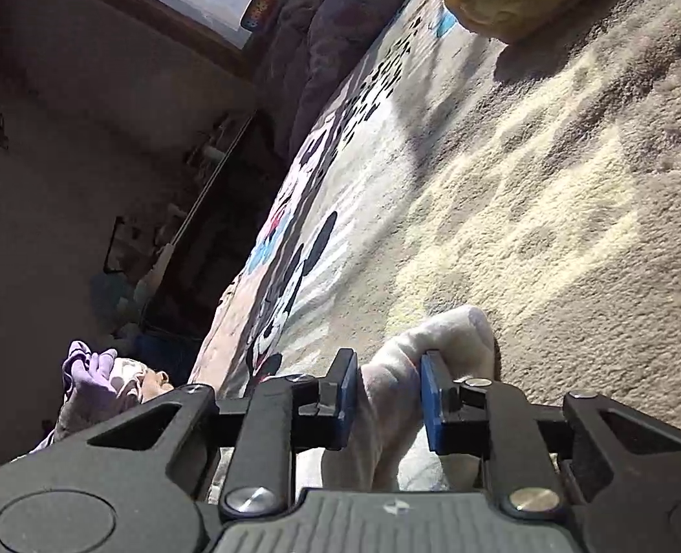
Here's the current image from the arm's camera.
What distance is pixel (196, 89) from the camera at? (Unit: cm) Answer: 194.1 centimeters
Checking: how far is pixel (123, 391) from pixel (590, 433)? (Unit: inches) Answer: 24.2 inches
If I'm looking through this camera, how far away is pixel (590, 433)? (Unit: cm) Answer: 6.9 centimeters
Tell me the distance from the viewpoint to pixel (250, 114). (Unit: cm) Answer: 197.9 centimeters
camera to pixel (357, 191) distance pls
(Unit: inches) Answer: 15.7 inches
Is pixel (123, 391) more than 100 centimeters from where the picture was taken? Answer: No
